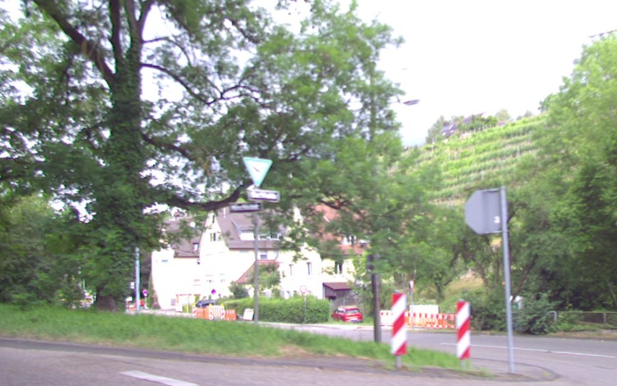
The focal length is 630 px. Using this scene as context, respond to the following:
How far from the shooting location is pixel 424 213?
15.3m

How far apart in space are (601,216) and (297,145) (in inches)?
730

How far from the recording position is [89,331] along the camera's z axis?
10.9 metres

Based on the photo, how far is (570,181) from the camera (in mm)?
27298

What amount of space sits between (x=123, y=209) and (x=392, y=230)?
637 centimetres

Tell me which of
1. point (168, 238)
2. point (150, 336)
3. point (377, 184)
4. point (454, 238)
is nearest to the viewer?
point (150, 336)

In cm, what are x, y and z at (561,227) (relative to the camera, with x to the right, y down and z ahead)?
(1133, 148, 2707)

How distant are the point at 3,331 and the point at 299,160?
7.94 meters

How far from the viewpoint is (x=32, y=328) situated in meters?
11.3

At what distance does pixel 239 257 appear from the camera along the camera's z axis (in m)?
78.1

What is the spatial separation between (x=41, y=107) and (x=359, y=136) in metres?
8.42

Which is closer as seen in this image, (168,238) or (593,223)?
(168,238)

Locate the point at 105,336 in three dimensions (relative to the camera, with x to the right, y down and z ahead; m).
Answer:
(-3.26, 2.26, 10.32)

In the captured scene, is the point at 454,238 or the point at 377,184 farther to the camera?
the point at 454,238

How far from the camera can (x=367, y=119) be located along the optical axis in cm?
1827

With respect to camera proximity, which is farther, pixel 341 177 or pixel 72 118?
pixel 72 118

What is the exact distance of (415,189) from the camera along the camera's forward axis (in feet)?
49.8

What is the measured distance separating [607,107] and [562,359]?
529 inches

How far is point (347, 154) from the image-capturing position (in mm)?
16627

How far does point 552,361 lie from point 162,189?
11.8 metres

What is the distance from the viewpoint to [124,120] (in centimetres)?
1590

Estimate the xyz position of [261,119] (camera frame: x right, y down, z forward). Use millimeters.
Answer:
(-1161, -1805, 16403)

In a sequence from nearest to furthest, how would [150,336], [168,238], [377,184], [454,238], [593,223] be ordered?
[150,336] < [377,184] < [454,238] < [168,238] < [593,223]
